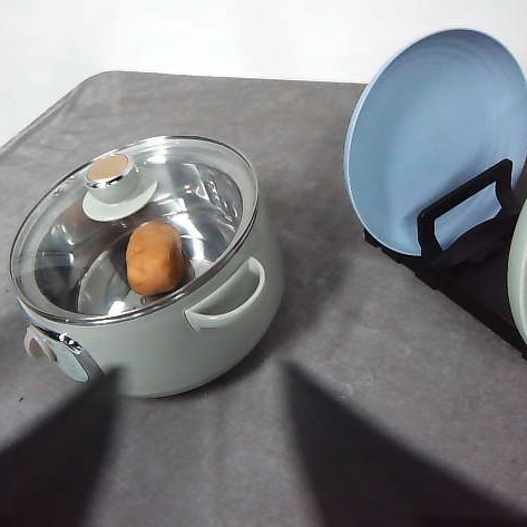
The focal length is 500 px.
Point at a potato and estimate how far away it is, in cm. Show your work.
Pixel: (154, 254)
Endpoints: (126, 258), (183, 258)
Apparent span = 183 - 126 = 57 px
Actual span ≈ 5.6 cm
Depth = focal length * actual span / apparent span = 500 * 5.6 / 57 = 49.1 cm
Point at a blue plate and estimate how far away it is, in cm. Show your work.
Pixel: (443, 111)
Endpoints: (351, 197), (521, 69)
Apparent span = sqrt((521 - 351)^2 + (197 - 69)^2) = 213 px
Actual span ≈ 19.3 cm
Depth = focal length * actual span / apparent span = 500 * 19.3 / 213 = 45.3 cm
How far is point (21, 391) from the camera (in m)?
0.536
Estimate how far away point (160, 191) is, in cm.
53.5
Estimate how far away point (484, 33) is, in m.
0.430
